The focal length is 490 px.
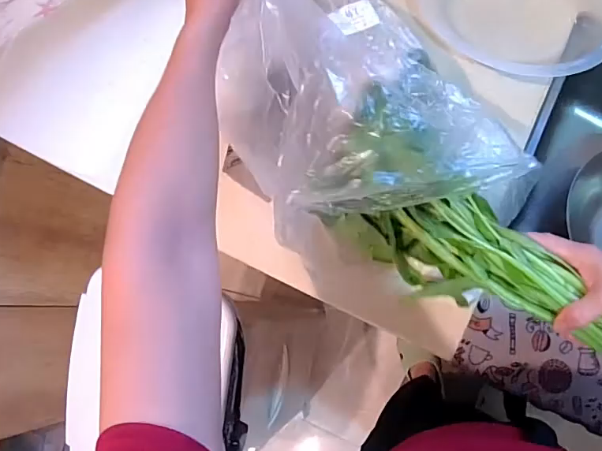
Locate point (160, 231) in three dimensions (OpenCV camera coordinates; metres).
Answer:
(-0.086, 0.002, 0.288)

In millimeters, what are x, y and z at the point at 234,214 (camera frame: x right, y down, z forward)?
(-77, -13, 558)

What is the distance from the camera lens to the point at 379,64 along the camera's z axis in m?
0.370

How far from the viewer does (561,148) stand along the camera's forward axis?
0.679 m

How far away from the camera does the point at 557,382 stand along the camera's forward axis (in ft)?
1.476

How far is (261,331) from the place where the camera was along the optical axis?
4.576ft

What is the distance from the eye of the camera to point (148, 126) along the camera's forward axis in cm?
33.5

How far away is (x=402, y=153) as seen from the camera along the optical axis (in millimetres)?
335

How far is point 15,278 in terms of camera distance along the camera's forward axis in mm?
963

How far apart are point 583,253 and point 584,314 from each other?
0.054 m

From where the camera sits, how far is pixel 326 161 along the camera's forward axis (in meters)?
0.350

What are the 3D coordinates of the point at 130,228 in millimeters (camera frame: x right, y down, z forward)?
(-105, -1, 286)

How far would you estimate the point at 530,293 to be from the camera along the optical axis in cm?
37.5
